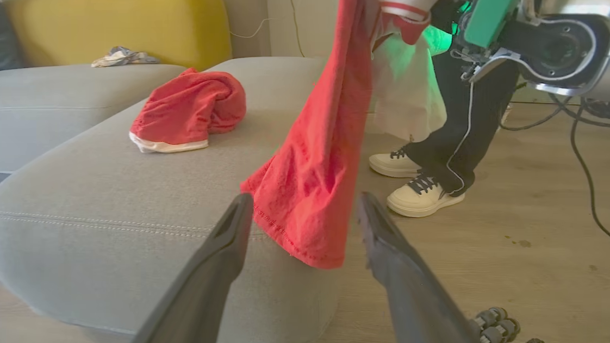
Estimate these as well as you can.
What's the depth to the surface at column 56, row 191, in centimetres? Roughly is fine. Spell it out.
thirty-eight centimetres
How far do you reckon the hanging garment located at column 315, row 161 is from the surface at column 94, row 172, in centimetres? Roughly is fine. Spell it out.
thirty-five centimetres
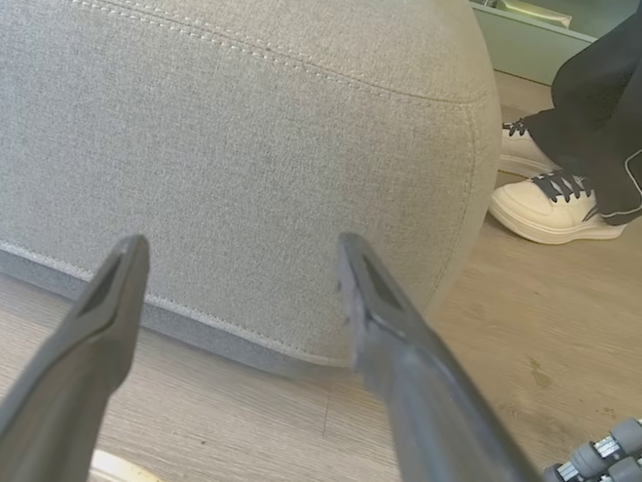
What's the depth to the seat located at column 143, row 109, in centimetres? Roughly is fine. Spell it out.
twenty-nine centimetres
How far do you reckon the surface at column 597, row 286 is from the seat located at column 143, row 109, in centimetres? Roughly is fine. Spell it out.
seventy-seven centimetres
